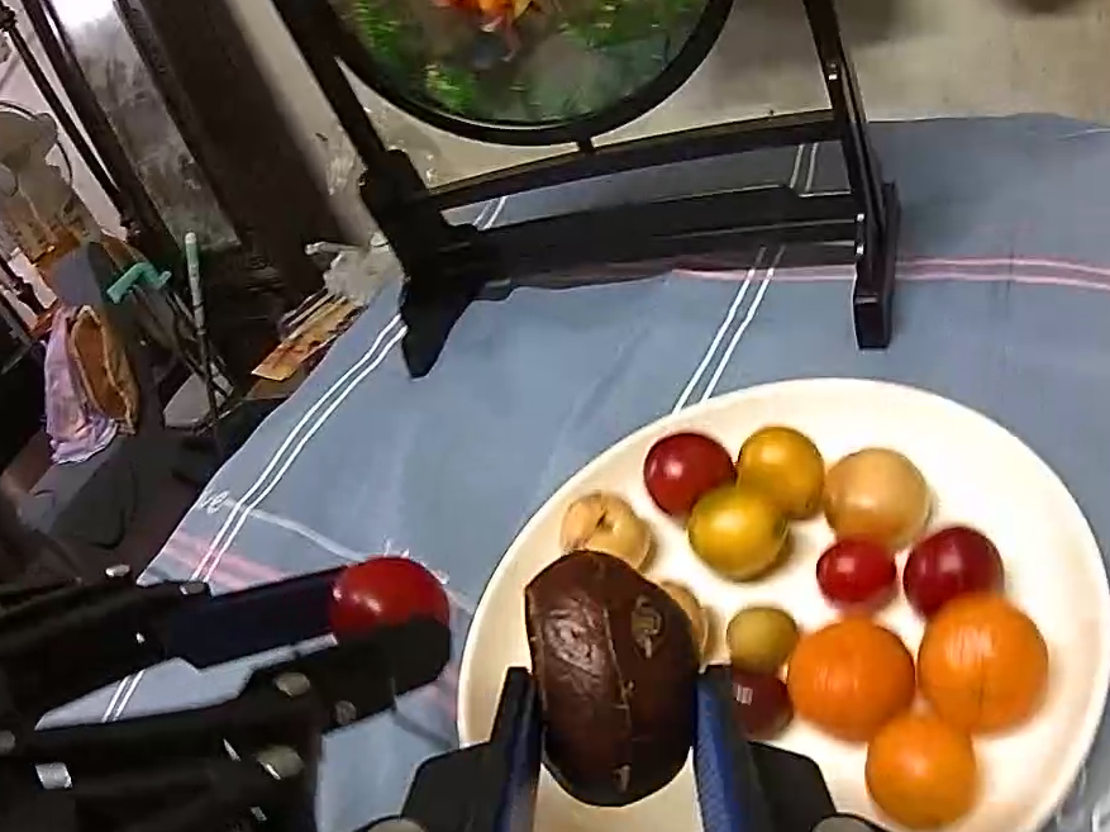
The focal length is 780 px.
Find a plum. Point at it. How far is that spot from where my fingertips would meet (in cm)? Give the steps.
Where the fingertips would meet: pixel (629, 709), depth ~ 12.9 cm
Plum: pixel (389, 595), depth ~ 18.6 cm
Forward = object depth - fingertip depth = 18.6 - 12.9 = 5.7 cm
Right of the fingertips ~ -5.9 cm
Down from the fingertips ~ -1.1 cm
Distance = sqrt(forward**2 + right**2 + down**2) = sqrt(5.7**2 + (-5.9)**2 + (-1.1)**2) = 8.3 cm
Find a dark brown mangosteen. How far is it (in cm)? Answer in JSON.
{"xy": [610, 690], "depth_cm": 11.4}
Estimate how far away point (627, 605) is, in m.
0.12
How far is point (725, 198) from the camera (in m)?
0.46
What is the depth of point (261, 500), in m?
0.52
